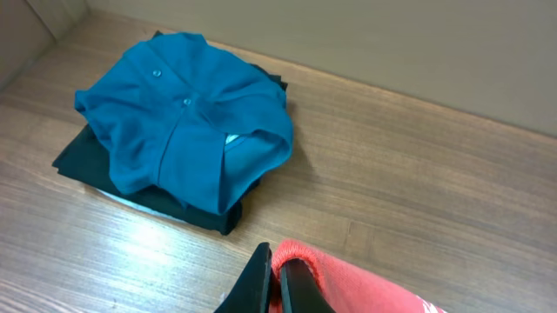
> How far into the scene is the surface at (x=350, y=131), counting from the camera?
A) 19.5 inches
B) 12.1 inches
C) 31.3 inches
A
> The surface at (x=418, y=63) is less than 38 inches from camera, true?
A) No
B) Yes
B
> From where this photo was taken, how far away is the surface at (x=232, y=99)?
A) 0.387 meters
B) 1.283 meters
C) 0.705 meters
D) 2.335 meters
A
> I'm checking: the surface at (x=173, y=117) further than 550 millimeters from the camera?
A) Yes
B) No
B
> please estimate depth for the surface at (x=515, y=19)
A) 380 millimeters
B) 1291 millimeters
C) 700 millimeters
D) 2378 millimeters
A
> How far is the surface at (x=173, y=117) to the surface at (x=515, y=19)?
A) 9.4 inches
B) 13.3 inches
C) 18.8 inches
C
